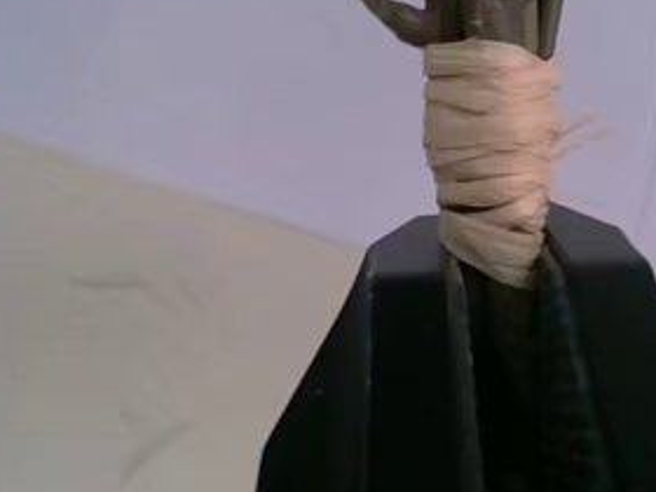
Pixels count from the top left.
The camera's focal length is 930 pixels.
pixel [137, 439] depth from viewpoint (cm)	44.8
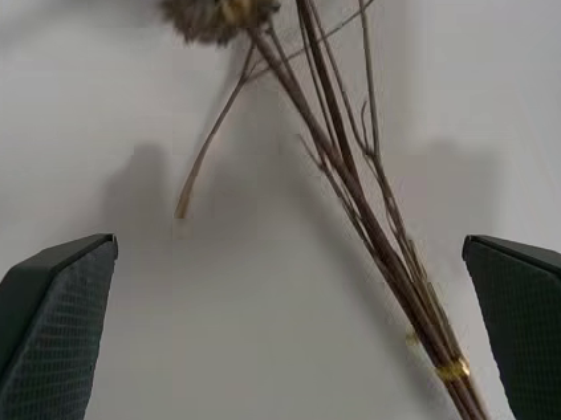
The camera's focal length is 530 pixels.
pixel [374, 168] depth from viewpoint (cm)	15.3
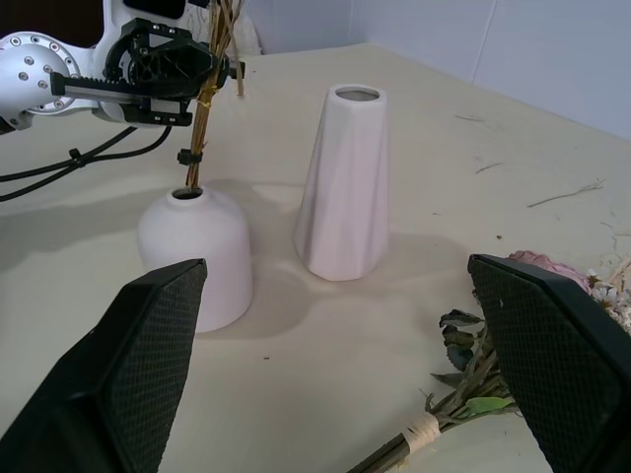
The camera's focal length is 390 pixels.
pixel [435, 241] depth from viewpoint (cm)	37.2
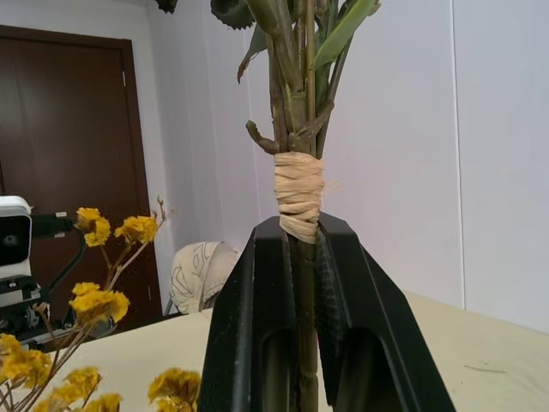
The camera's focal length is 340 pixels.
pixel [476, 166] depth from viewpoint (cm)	57.4
